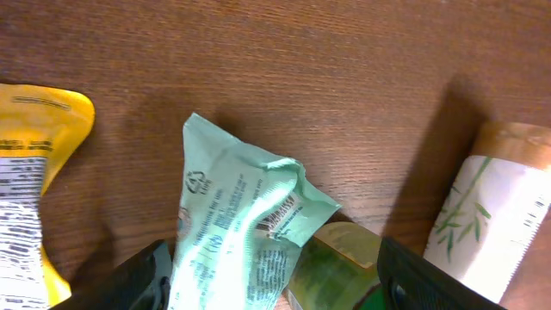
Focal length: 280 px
If the yellow packet at (46, 114) is the target, is a rightward correction in the camera view the wrong move? -> yes
If I drag the pale green packet at (255, 210) straight toward the yellow packet at (46, 114), which way does it move in the image, right or left? -> left
